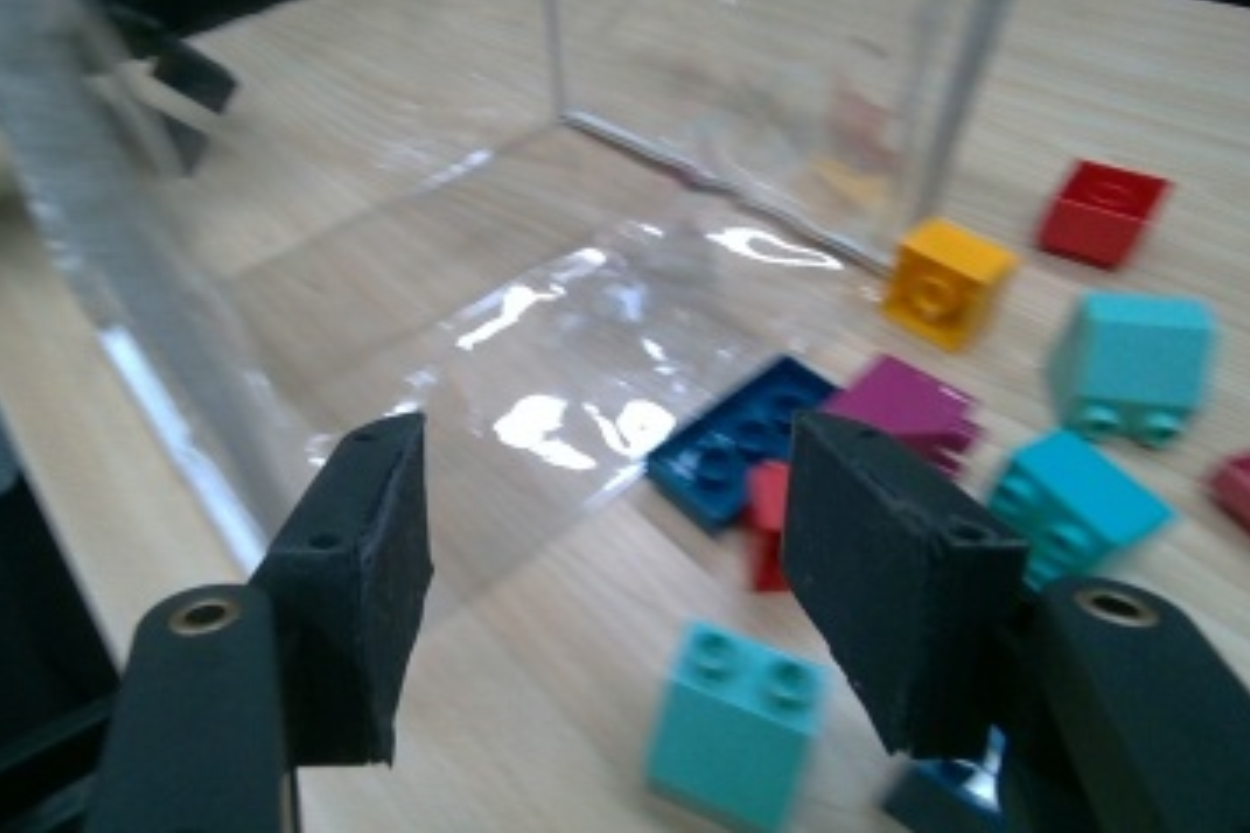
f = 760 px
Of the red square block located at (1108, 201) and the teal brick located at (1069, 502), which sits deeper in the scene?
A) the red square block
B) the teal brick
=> A
